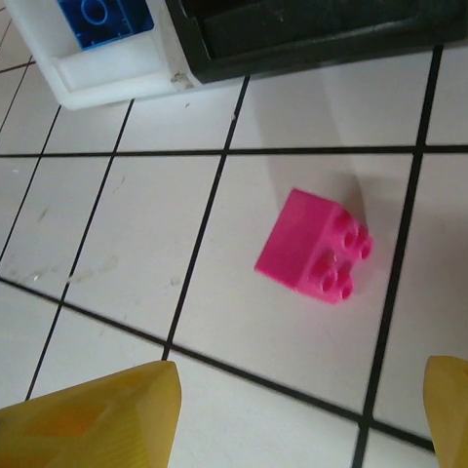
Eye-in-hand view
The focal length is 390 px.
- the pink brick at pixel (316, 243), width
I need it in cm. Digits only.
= 3.2
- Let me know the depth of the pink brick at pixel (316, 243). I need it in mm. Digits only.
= 121
